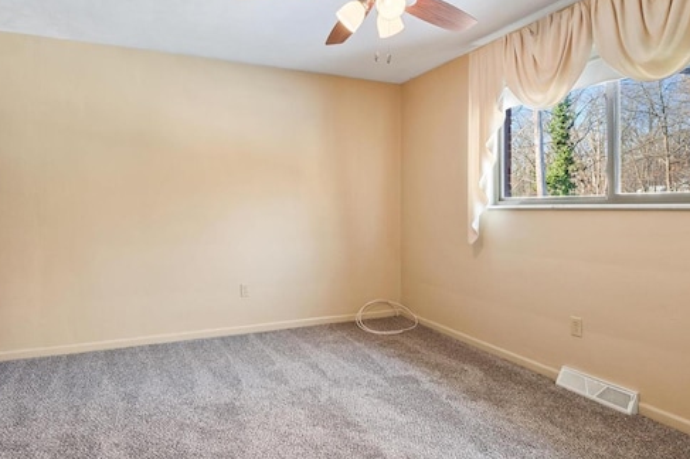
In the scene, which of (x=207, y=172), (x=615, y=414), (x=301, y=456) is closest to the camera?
(x=301, y=456)

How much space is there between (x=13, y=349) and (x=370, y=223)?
10.1 ft

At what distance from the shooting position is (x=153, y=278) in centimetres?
326

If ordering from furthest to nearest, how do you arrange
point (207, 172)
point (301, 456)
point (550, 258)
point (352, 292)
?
1. point (352, 292)
2. point (207, 172)
3. point (550, 258)
4. point (301, 456)

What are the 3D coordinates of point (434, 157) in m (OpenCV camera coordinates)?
(0.80, -0.65, 3.79)

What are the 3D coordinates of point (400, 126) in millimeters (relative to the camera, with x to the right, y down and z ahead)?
(549, -1048, 4234)

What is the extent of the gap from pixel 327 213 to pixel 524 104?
1.89 m

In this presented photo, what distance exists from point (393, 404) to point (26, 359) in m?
2.62

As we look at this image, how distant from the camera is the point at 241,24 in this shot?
9.08 feet

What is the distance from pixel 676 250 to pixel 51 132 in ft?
13.1

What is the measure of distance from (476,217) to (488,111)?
2.61 ft

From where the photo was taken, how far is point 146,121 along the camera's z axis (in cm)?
321

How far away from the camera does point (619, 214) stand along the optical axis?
243 centimetres

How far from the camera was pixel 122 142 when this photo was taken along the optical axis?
3133 millimetres

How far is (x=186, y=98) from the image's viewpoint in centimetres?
334

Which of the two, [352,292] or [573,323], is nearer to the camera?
[573,323]

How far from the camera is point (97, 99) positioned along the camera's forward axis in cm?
305

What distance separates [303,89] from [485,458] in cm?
315

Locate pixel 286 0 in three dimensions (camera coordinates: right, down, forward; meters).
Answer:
(-0.35, -1.38, 2.45)

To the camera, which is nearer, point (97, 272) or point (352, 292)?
point (97, 272)

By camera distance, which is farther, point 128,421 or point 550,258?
point 550,258

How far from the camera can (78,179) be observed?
301 centimetres

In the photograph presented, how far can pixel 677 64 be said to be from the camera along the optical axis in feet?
6.82
